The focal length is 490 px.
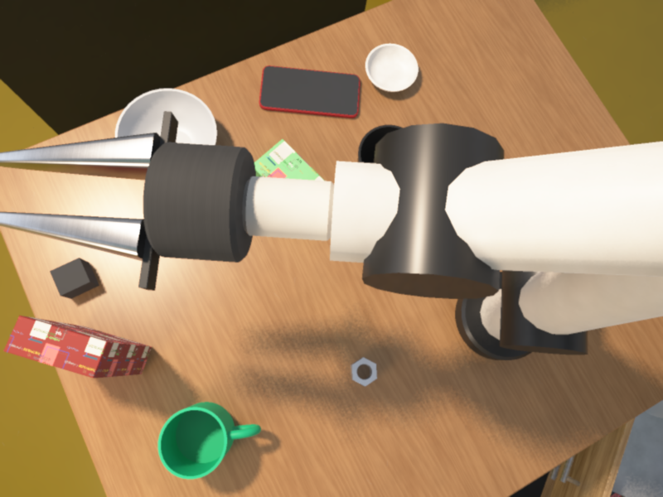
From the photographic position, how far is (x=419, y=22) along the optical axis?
794 mm

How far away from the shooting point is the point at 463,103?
0.77 metres

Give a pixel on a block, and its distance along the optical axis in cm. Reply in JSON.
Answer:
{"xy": [74, 278], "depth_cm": 63.3}

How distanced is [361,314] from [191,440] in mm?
273

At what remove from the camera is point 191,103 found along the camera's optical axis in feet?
2.29

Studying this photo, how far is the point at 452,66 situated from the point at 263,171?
35.1cm

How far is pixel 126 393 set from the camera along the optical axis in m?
0.64

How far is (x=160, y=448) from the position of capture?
55.3 centimetres

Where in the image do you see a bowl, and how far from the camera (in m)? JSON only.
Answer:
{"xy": [391, 67], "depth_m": 0.767}

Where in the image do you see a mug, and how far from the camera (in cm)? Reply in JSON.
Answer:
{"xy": [199, 439], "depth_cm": 62.7}

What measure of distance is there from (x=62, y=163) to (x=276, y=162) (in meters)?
0.37

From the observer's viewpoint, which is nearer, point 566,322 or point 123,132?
point 566,322

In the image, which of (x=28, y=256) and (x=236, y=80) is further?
(x=236, y=80)

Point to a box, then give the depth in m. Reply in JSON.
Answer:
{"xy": [76, 348], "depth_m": 0.492}

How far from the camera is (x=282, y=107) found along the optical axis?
73.4cm

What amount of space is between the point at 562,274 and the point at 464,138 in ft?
0.59

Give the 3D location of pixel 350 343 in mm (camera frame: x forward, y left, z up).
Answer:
(672, -27, -129)

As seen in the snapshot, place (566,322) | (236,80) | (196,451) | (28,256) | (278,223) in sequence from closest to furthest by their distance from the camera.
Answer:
(278,223) → (566,322) → (196,451) → (28,256) → (236,80)

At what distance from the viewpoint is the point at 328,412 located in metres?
0.65

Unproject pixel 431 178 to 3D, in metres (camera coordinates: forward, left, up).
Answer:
(0.306, -0.062, 0.043)

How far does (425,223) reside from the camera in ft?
0.98
